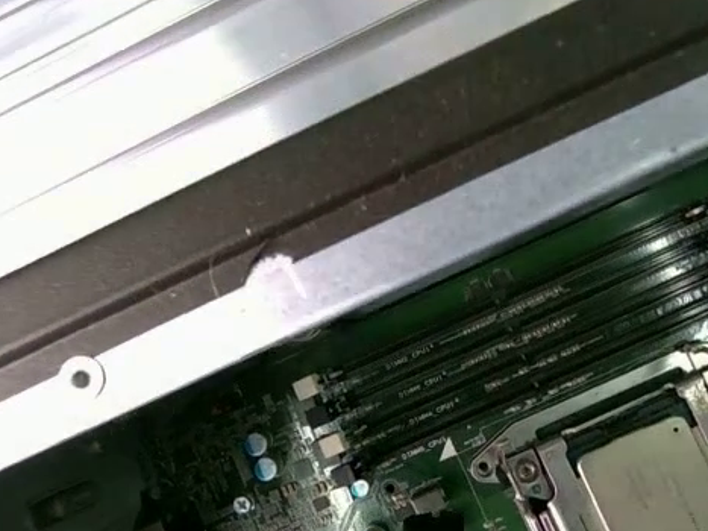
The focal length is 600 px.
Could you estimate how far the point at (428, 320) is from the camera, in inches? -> 8.1 inches.
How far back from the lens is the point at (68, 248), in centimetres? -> 6.4 centimetres.
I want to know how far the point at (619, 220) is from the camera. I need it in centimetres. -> 20.0 centimetres.
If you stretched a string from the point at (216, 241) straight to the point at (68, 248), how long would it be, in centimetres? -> 1.6 centimetres.
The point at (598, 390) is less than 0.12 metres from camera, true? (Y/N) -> N.
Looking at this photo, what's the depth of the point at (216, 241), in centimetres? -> 6.2 centimetres.
